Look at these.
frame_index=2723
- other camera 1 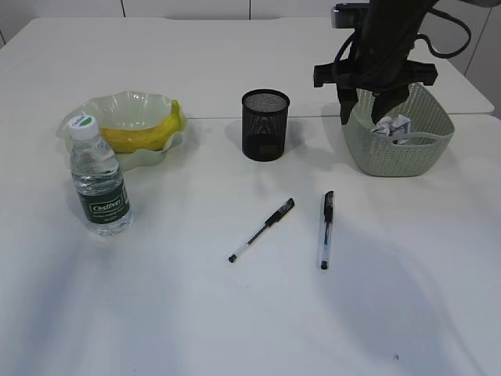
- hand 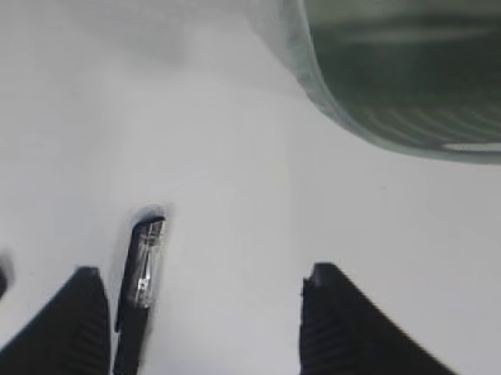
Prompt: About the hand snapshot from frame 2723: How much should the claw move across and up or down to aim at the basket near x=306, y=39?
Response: 2.9 cm right, then 3.4 cm up.

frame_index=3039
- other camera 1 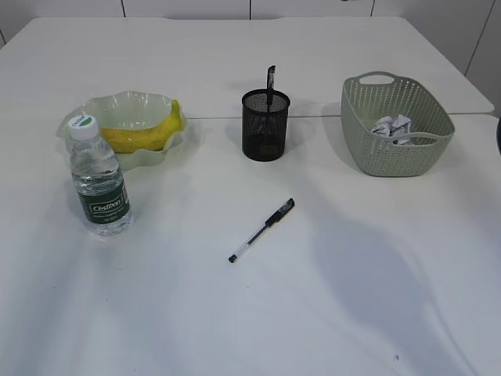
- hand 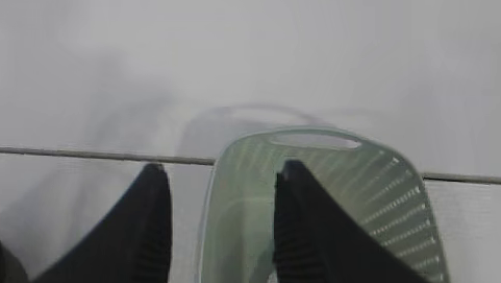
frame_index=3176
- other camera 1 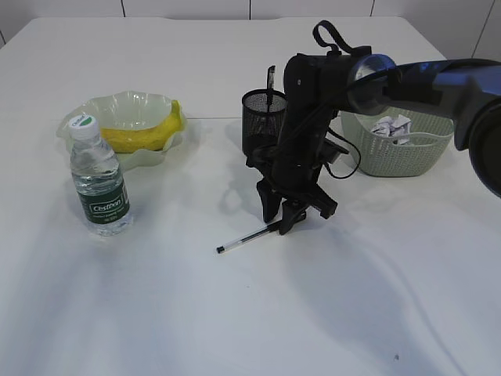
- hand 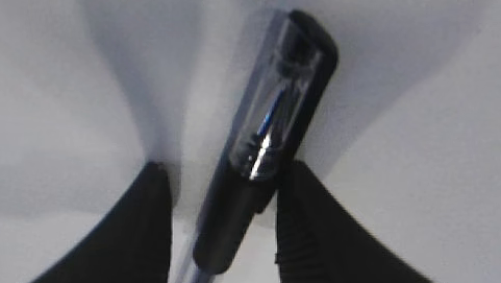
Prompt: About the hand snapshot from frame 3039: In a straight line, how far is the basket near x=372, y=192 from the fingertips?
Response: About 28.8 cm.

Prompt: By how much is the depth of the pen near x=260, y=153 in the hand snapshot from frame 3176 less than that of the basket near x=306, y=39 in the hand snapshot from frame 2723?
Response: 5.2 cm.

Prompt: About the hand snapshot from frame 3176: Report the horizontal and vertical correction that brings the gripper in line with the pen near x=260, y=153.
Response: 0.8 cm right, then 1.2 cm up.

